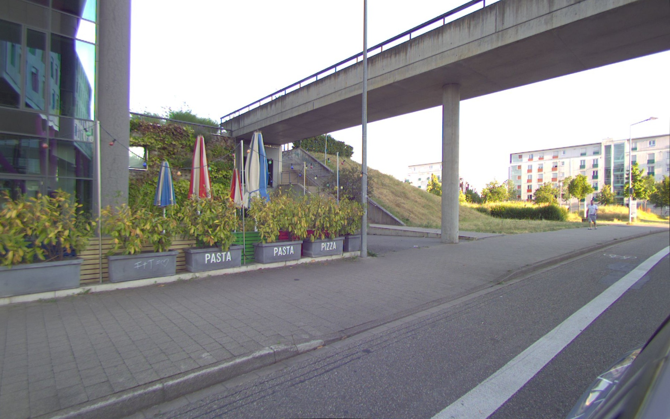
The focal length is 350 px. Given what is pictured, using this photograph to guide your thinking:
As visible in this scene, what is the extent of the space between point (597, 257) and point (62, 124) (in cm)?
1742

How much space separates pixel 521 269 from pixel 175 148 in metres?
17.6

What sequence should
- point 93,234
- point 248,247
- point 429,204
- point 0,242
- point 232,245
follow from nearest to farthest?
point 0,242 → point 93,234 → point 232,245 → point 248,247 → point 429,204

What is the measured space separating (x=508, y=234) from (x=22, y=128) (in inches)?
727

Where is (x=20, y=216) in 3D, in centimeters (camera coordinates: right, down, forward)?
(-445, 15, 496)

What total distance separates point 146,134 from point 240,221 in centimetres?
1432

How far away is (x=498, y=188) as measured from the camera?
68808 mm

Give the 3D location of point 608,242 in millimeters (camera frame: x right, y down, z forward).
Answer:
(10223, 1293, 12741)

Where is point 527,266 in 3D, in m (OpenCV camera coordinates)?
(4.38, 1.29, 7.69)

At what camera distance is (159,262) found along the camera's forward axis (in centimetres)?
591

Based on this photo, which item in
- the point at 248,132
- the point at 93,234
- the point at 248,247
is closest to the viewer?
the point at 93,234

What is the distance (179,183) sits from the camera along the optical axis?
1910 centimetres

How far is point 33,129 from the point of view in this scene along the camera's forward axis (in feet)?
37.4

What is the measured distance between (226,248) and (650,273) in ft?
29.9

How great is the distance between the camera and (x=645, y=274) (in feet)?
24.3

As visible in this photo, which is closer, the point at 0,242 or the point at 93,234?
the point at 0,242

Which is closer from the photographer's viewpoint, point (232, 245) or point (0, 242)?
point (0, 242)

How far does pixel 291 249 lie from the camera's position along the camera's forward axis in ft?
25.1

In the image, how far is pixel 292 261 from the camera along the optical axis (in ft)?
25.6

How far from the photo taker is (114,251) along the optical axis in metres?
5.86

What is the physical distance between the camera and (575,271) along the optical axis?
25.3ft

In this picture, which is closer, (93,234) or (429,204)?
(93,234)

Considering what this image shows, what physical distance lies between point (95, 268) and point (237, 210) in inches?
98.1
